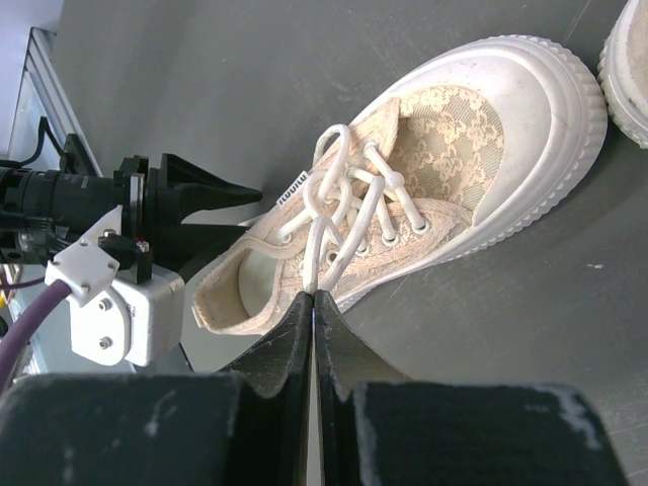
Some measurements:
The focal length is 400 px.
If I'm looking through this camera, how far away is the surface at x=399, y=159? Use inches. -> That's 8.1 inches.
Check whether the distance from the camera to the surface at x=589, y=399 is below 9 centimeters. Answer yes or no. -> no
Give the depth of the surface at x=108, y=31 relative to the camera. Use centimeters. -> It's 46.4 centimeters away.
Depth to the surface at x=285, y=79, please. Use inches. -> The depth is 11.8 inches.
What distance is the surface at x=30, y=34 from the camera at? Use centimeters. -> I'd say 61.7 centimeters.
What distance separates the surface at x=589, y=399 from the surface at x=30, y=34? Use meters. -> ~0.835 meters
